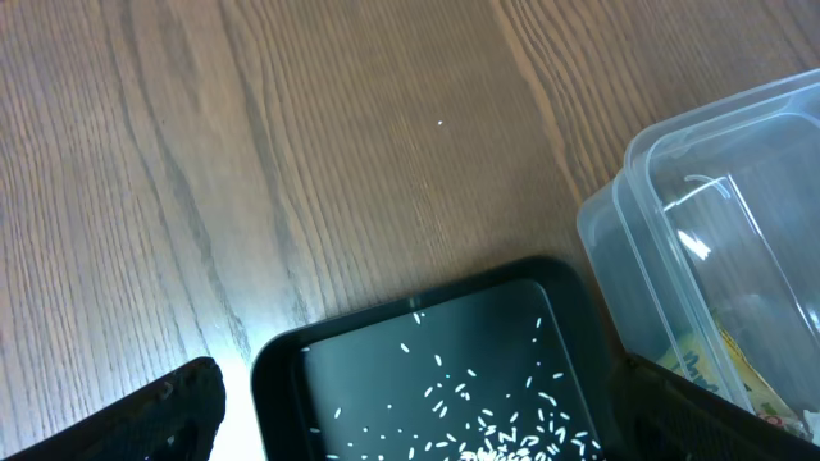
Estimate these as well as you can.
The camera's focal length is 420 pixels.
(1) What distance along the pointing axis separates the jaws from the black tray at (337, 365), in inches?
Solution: 4.9in.
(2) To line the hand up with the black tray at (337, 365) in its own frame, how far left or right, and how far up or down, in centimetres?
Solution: Left 4.6cm / down 11.5cm.
